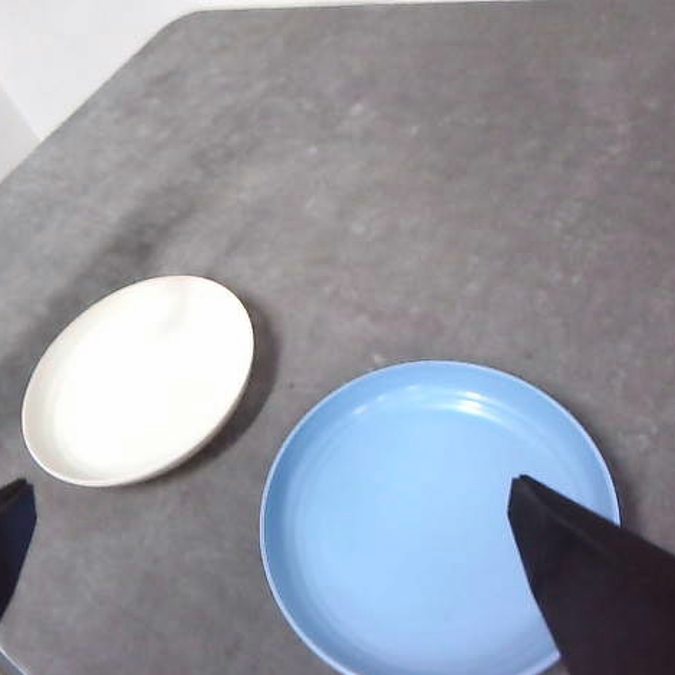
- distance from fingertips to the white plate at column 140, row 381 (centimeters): 43.0
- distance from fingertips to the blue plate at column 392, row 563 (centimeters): 28.0
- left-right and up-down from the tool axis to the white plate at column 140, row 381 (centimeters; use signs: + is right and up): [-11.0, -15.3]
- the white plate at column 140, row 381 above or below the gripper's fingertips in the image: above
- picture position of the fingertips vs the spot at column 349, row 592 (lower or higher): higher
